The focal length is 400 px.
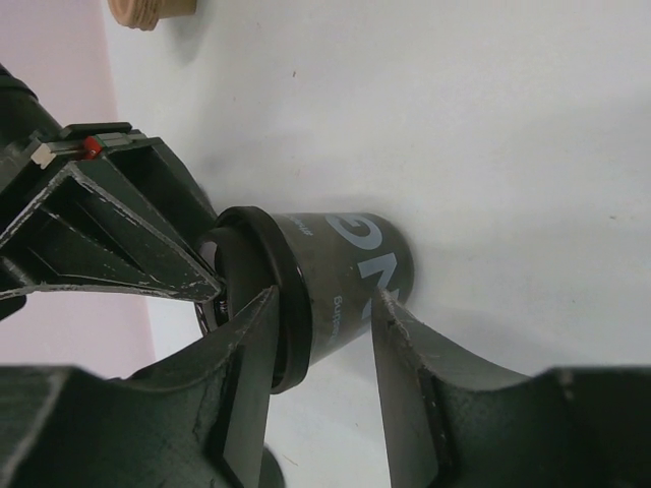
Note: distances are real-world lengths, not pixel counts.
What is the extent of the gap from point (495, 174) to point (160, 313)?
56.2 centimetres

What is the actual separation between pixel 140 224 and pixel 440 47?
6.43 inches

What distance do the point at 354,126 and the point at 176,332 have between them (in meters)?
0.44

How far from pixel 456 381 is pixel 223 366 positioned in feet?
0.14

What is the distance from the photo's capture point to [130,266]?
0.18m

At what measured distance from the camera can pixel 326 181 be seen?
0.27 metres

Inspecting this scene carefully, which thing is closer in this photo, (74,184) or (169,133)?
(74,184)

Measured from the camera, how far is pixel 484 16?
17.4 cm

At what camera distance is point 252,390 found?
91 millimetres

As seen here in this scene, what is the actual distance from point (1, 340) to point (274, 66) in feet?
1.87

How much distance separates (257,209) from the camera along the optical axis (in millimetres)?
172

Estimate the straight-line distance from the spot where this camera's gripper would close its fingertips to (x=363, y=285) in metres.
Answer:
0.04

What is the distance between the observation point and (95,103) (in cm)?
61.7

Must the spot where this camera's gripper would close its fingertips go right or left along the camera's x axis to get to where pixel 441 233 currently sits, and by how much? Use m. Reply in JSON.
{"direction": "right", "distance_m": 0.061}

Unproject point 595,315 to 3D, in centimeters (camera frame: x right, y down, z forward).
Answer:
(10.8, 2.8, 15.9)

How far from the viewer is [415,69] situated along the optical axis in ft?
0.67

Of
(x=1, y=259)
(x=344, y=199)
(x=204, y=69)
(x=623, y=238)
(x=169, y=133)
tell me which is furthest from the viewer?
(x=169, y=133)

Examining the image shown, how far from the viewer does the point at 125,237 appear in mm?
177

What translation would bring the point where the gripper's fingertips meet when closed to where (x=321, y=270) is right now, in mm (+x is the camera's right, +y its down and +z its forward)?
(-1, -8, 15)

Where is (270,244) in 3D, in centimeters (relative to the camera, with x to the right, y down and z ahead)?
(-2.3, -0.1, 15.8)

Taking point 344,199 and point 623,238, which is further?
point 344,199

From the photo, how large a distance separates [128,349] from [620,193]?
71.8cm

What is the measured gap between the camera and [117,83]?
57.4 centimetres

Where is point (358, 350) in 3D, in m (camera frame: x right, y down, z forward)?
(0.021, 0.072, 0.278)

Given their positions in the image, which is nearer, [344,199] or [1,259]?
[1,259]

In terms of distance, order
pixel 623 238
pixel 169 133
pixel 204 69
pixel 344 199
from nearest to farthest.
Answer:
1. pixel 623 238
2. pixel 344 199
3. pixel 204 69
4. pixel 169 133

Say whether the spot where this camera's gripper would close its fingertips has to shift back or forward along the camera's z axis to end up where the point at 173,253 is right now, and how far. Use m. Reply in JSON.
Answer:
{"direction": "forward", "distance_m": 0.028}
